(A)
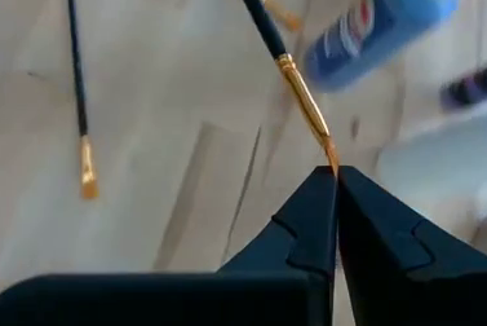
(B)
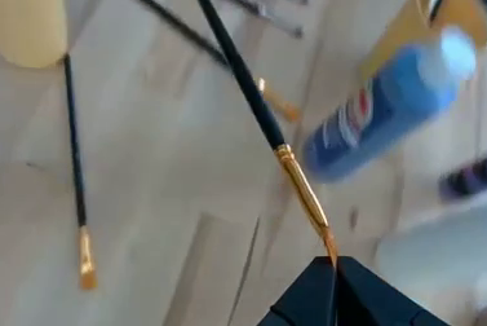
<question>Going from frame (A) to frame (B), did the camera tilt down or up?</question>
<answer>Up.</answer>
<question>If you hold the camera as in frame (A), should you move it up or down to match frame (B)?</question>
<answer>Up.</answer>
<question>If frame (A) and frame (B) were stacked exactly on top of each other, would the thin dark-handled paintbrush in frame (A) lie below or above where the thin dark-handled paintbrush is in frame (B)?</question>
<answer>Above.</answer>
